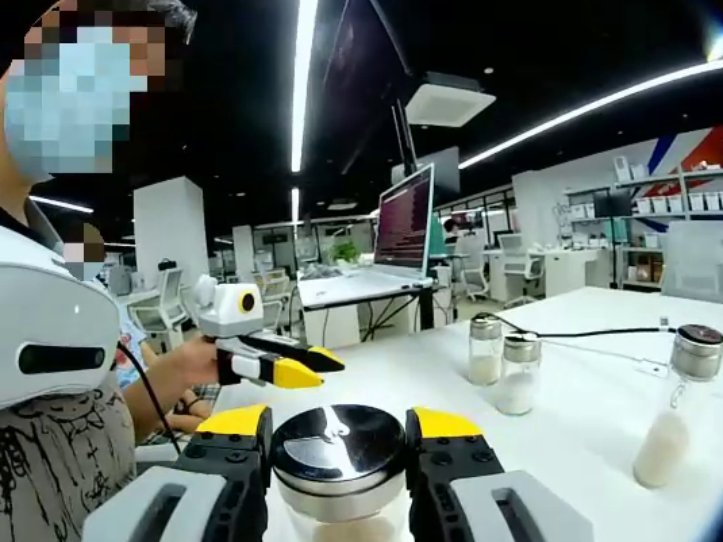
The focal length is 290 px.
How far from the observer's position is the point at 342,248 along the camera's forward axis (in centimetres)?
324.9

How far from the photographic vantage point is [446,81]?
7.743ft

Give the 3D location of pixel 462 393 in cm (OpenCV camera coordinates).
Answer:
(13.9, 16.3, 34.0)

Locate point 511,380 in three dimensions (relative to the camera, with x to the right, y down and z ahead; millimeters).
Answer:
(168, 118, 267)

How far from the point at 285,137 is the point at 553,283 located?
3961 mm

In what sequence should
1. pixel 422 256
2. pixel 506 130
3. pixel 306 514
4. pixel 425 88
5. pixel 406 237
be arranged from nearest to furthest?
pixel 306 514 < pixel 422 256 < pixel 406 237 < pixel 425 88 < pixel 506 130

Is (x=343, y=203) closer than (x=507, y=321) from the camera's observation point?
No

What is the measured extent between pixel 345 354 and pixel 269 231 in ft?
16.50

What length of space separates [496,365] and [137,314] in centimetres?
298.5

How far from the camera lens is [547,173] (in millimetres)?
4310

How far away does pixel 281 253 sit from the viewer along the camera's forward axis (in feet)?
16.99

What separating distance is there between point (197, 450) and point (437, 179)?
198.0 centimetres

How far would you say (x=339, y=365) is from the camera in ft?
1.05

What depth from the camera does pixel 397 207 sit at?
0.75m

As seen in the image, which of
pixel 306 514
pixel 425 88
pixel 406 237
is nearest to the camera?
pixel 306 514

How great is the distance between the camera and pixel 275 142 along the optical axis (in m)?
3.75

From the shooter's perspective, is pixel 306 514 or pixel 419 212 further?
pixel 419 212

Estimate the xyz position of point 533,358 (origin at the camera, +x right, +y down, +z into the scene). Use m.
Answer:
(0.191, 0.094, 0.262)

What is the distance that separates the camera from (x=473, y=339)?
0.36m

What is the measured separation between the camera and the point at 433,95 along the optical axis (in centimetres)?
254.8

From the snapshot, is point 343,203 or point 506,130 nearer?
point 506,130

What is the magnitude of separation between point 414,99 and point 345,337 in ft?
8.29

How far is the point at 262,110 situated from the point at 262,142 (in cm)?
87.9
